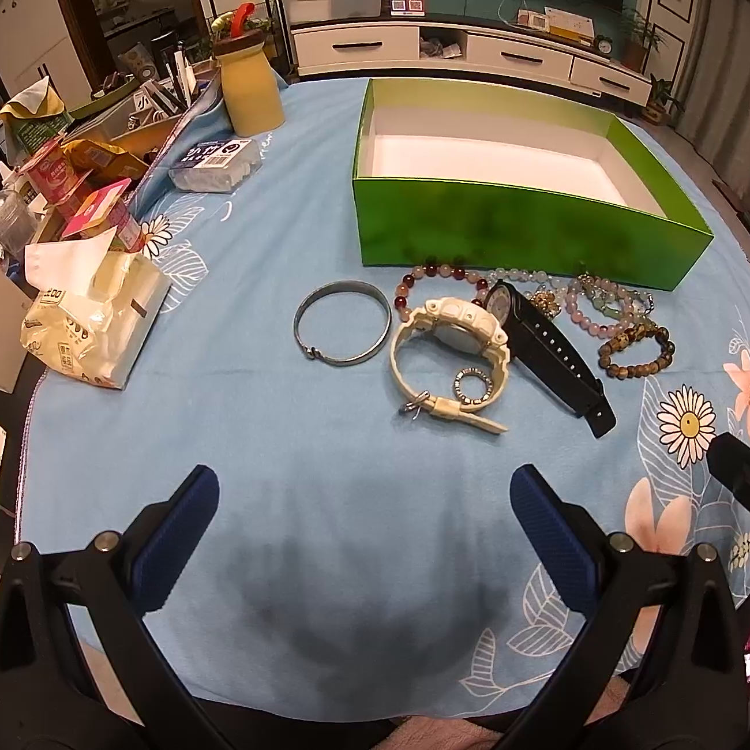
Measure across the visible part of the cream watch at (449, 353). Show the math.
Physical span: about 6.2 cm
Edges: (447, 418), (452, 297)
Span in the image = sqrt((452 - 447)^2 + (418 - 297)^2) = 121 px
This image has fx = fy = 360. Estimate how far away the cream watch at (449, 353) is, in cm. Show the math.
Distance from the camera = focal length * physical span / span in the image = 360 * 6.2 / 121 = 18.4 cm
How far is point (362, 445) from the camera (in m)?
0.19
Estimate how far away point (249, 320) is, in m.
0.23
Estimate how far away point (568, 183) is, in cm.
28.3
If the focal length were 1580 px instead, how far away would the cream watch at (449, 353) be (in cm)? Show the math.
Distance from the camera = focal length * physical span / span in the image = 1580 * 6.2 / 121 = 81.0 cm
